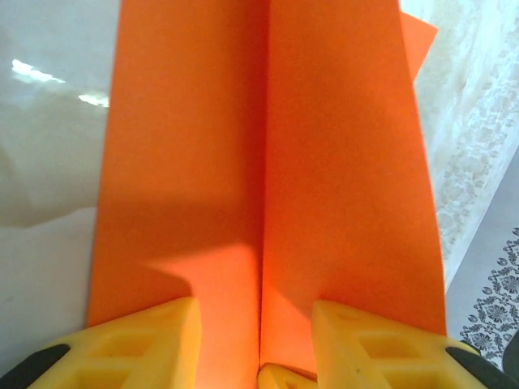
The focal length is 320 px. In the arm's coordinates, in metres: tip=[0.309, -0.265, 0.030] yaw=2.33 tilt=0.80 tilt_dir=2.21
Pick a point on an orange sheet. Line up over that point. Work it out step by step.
Orange sheet: at (352, 232)
Going straight down, the gripper lands at: (236, 297)
Error right in the picture ~ 0.018 m
Error up in the picture ~ 0.028 m
Picture right, in the arm's axes = (cos(yaw), sin(yaw)) = (cos(2.33), sin(2.33)) = (-0.688, 0.725)
Picture up, in the arm's axes = (-sin(yaw), cos(yaw)) = (-0.725, -0.688)
Move = error right * picture right + error up * picture up = 0.018 * (-0.688, 0.725) + 0.028 * (-0.725, -0.688) = (-0.033, -0.006) m
Goal = tip + move = (0.309, -0.265) + (-0.033, -0.006) = (0.276, -0.271) m
Distance to move = sqrt((-0.033)**2 + (-0.006)**2) = 0.034 m
Lined up before the move (within 0.02 m)? 0.034 >= 0.02, so no
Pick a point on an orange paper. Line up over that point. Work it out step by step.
Orange paper: at (341, 207)
Going straight down, the gripper lands at: (236, 297)
Error right in the picture ~ 0.020 m
Error up in the picture ~ 0.034 m
Picture right, in the arm's axes = (cos(yaw), sin(yaw)) = (cos(2.33), sin(2.33)) = (-0.688, 0.725)
Picture up, in the arm's axes = (-sin(yaw), cos(yaw)) = (-0.725, -0.688)
Move = error right * picture right + error up * picture up = 0.020 * (-0.688, 0.725) + 0.034 * (-0.725, -0.688) = (-0.038, -0.009) m
Goal = tip + move = (0.309, -0.265) + (-0.038, -0.009) = (0.271, -0.274) m
Distance to move = sqrt((-0.038)**2 + (-0.009)**2) = 0.039 m
Lined up before the move (within 0.02 m)? 0.039 >= 0.02, so no
